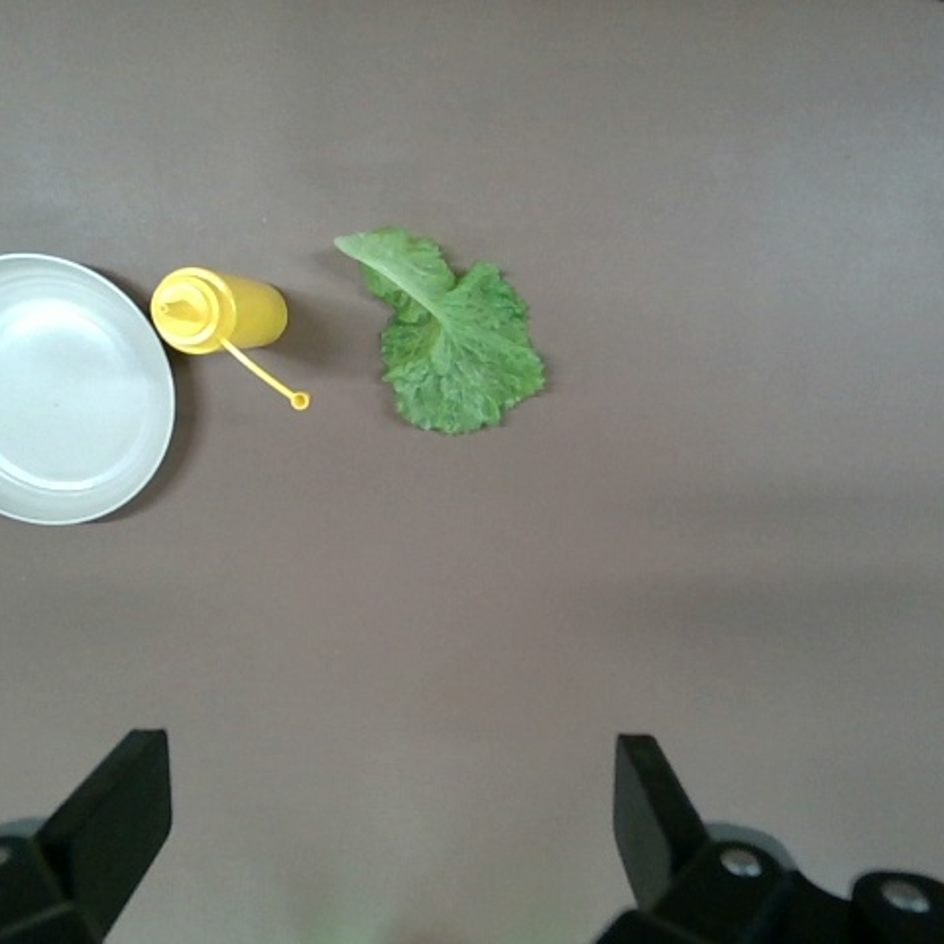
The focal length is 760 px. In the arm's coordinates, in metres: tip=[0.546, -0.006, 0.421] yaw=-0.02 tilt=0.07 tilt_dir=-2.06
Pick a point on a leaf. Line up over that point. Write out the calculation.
Leaf: pixel (459, 354)
Going straight down, the gripper lands at: (446, 456)
Offset right in the image ≈ 0.010 m
Offset up in the image ≈ 0.076 m
Image right, in the arm's axes = (cos(yaw), sin(yaw)) = (cos(-0.02), sin(-0.02)) = (1.000, -0.020)
Image up, in the arm's axes = (-sin(yaw), cos(yaw)) = (0.020, 1.000)
Move = offset right * image right + offset up * image up = 0.010 * (1.000, -0.020) + 0.076 * (0.020, 1.000) = (0.012, 0.076) m
Target = tip + move = (0.546, -0.006) + (0.012, 0.076) = (0.558, 0.070) m
Distance to move = sqrt(0.012^2 + 0.076^2) = 0.077 m
Lined up before the move (within 0.02 m)? 0.077 >= 0.02, so no
